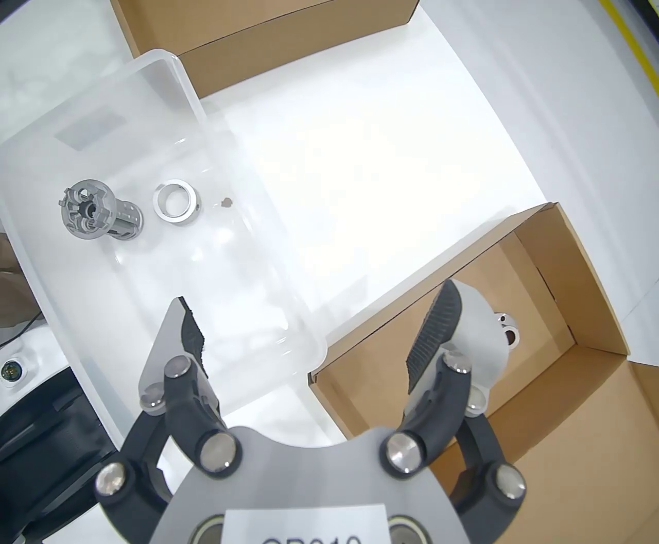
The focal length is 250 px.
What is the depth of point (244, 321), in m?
0.287
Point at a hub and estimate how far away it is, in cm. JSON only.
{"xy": [96, 210], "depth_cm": 23.1}
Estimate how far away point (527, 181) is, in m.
0.315
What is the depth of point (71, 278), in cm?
27.7
